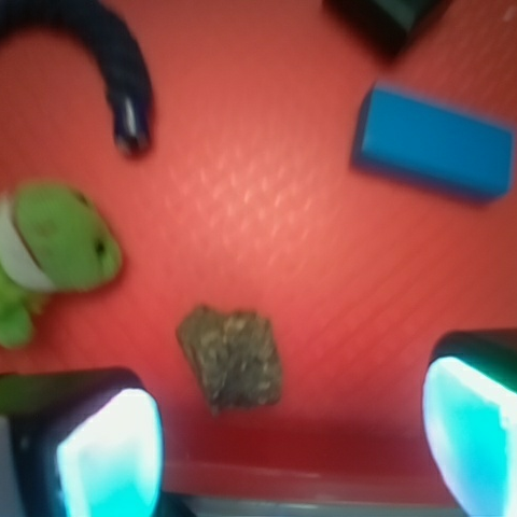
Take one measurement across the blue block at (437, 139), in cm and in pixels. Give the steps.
Real size ~ 2.8 cm
Edge pixels: (426, 183), (446, 108)
Size in pixels = sqrt((446 - 426)**2 + (183 - 108)**2) = 78 px
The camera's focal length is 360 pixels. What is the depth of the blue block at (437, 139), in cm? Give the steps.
Depth = focal length * real size / size in pixels = 360 * 2.8 / 78 = 12.9 cm
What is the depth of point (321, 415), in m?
0.125
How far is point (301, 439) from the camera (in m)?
0.123
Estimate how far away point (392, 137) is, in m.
0.124
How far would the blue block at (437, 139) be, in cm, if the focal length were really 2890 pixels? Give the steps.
Depth = focal length * real size / size in pixels = 2890 * 2.8 / 78 = 103.7 cm
